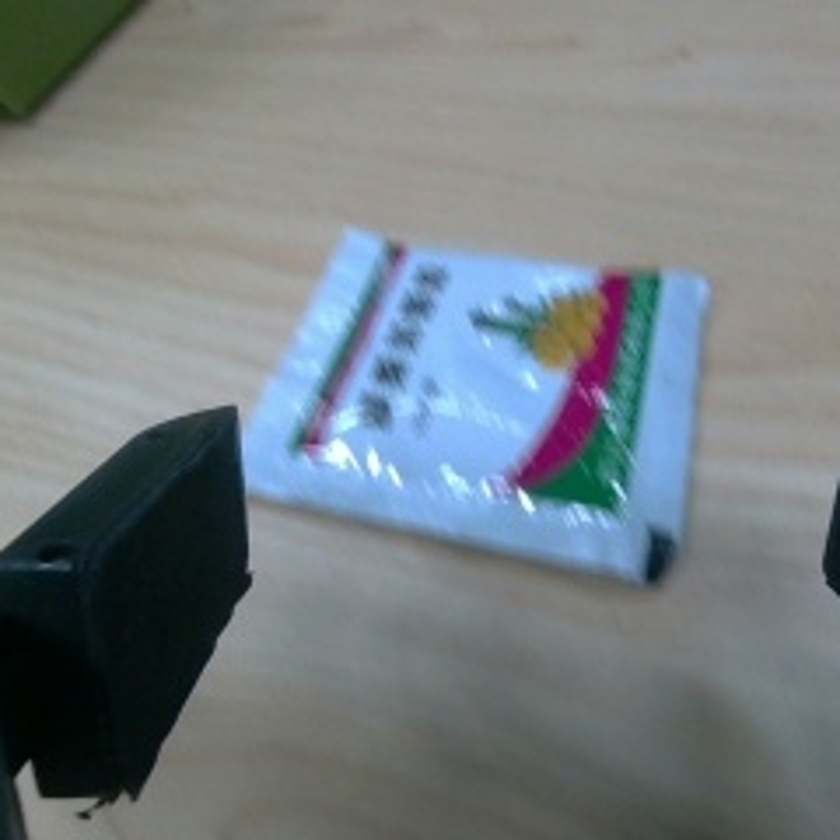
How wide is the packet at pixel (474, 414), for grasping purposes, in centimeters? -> ~8 centimeters
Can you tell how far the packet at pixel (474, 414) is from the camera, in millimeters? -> ~145 millimeters
